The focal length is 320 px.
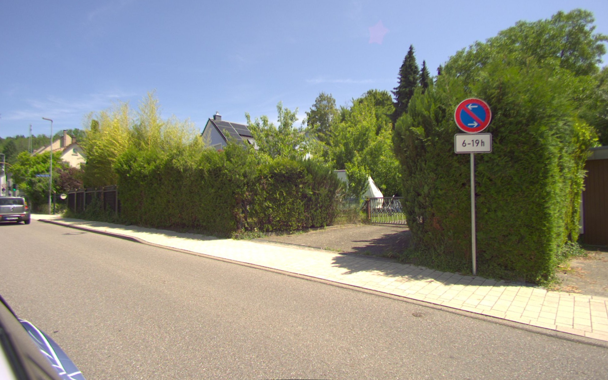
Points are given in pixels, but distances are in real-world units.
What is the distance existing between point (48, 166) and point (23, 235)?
76.1 feet

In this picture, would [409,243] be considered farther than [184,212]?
No

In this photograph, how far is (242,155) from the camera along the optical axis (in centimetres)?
1033

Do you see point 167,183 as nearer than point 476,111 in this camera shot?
No

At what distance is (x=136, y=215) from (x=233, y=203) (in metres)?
7.32

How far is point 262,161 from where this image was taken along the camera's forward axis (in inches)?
464

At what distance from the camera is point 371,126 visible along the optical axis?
22630 millimetres

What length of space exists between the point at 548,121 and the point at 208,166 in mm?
9129

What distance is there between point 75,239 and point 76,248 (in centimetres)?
260

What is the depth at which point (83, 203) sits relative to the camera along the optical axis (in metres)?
21.2

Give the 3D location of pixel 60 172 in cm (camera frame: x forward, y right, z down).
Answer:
(2864, -2160, -146)

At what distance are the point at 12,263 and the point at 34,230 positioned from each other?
10.4 m

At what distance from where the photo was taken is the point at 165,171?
12.7 m

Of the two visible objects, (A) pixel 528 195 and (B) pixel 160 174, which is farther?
(B) pixel 160 174

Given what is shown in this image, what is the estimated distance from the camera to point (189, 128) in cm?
1863

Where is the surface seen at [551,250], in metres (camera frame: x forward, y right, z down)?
(4.80, 3.83, 0.92)

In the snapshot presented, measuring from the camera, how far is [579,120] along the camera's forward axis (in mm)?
5325

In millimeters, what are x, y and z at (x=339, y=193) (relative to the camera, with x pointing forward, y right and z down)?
(11983, 1544, 153)

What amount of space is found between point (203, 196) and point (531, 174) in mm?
9250

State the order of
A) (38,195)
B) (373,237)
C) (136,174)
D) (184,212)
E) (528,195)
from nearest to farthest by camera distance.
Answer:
(528,195)
(373,237)
(184,212)
(136,174)
(38,195)

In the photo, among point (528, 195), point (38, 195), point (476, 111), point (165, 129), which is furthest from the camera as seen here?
point (38, 195)

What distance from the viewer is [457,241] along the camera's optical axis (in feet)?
18.5

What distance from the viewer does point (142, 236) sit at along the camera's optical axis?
11499 mm
